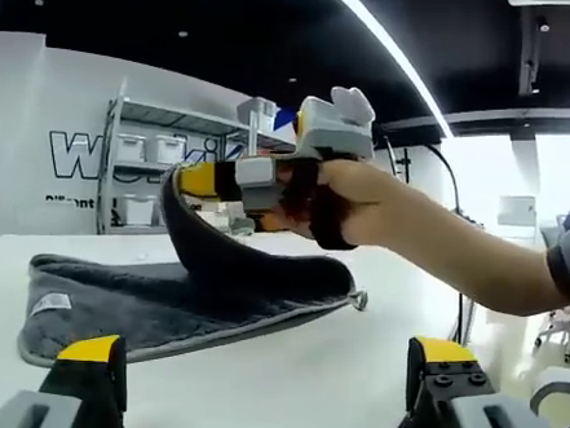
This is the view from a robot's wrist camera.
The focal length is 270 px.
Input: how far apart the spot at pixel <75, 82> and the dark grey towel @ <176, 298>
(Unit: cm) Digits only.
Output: 324.0
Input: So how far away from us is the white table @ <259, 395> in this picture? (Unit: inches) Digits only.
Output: 5.8
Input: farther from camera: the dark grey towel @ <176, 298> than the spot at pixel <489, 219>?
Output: no
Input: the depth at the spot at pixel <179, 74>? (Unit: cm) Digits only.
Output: 315.3
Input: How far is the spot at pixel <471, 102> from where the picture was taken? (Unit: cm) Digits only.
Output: 407.9
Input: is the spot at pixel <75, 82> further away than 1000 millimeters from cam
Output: yes
